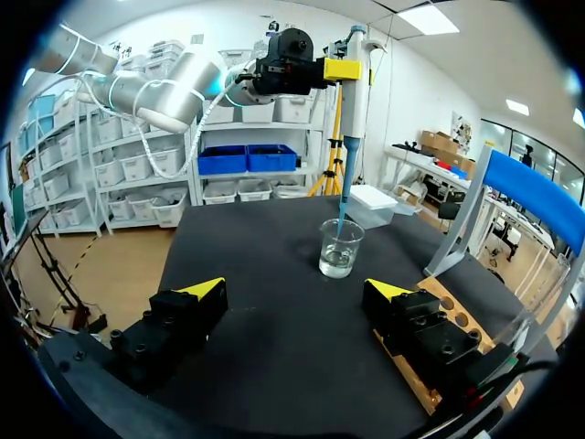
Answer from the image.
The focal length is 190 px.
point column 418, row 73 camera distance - 2068 millimeters.
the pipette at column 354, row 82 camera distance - 171 millimeters.
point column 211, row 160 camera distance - 1442 millimeters.
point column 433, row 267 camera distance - 291 millimeters.
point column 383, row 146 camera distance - 2548 millimeters.
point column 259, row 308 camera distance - 244 millimeters.
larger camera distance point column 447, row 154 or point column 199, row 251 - Point column 447, row 154.
